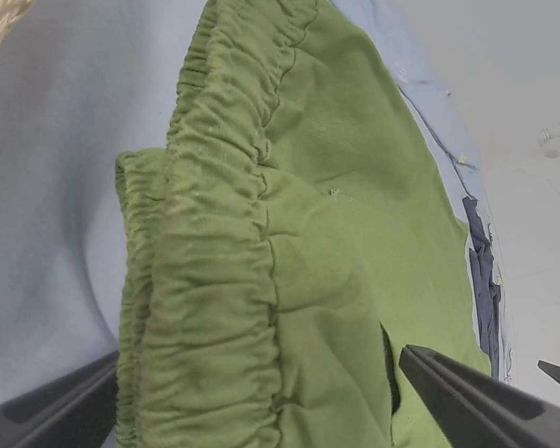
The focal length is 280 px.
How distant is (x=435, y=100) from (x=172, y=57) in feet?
2.12

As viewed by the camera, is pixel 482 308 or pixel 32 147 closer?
pixel 32 147

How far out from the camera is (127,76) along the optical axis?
0.10m

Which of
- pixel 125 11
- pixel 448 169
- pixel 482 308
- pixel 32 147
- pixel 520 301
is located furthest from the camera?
pixel 520 301

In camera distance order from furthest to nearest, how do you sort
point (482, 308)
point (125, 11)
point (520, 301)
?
point (520, 301), point (482, 308), point (125, 11)

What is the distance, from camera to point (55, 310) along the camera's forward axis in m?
0.06

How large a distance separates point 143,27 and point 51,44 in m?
0.05

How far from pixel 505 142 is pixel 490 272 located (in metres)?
0.94

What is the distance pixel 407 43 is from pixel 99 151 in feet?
2.13

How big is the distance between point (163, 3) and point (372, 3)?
1.624 ft

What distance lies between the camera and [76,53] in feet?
0.26

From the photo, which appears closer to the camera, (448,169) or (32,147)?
(32,147)

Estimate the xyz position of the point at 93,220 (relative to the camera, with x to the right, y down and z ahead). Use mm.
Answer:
(-58, -1, 75)

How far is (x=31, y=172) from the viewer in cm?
6.3

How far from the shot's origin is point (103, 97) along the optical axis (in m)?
0.09

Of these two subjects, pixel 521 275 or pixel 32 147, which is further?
pixel 521 275

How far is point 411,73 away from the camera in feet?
1.60

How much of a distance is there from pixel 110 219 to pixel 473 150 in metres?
0.96

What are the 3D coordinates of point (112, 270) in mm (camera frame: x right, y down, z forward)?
(-52, 15, 76)

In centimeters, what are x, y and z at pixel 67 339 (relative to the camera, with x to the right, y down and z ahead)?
(-5.9, 3.2, 6.1)

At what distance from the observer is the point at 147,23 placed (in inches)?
4.23

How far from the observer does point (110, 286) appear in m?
0.07

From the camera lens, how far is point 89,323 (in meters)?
0.07
